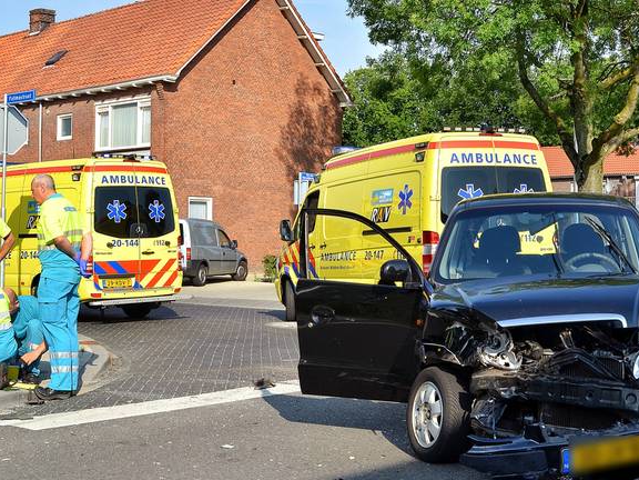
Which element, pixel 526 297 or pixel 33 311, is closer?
pixel 526 297

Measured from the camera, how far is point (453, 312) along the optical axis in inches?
226

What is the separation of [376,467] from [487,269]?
1561 mm

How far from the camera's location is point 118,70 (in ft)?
107

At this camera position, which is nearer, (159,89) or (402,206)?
(402,206)

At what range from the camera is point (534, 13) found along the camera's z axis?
22.0m

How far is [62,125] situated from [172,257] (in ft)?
63.8

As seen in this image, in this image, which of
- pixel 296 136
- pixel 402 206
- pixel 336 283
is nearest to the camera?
pixel 336 283

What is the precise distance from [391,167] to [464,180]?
1.18 meters

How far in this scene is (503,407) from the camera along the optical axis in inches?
210

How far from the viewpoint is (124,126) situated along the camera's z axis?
3224 cm

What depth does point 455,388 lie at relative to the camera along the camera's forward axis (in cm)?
576

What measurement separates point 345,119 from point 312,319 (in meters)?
52.5

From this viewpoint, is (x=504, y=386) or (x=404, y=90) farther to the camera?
(x=404, y=90)

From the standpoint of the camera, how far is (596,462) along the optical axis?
4.86m

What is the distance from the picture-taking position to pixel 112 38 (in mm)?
35321

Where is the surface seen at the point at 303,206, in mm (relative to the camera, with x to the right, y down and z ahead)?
(-268, -563, 16029)

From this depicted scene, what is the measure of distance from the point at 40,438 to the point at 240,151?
89.1 feet

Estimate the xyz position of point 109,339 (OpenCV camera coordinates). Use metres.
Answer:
(-3.02, 1.42, 13.78)

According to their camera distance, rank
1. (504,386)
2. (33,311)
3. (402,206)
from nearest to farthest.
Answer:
1. (504,386)
2. (33,311)
3. (402,206)

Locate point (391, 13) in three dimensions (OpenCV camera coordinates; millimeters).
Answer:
(1973, -6227, 26587)

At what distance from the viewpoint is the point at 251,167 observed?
1345 inches

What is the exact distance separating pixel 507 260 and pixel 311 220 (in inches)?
355
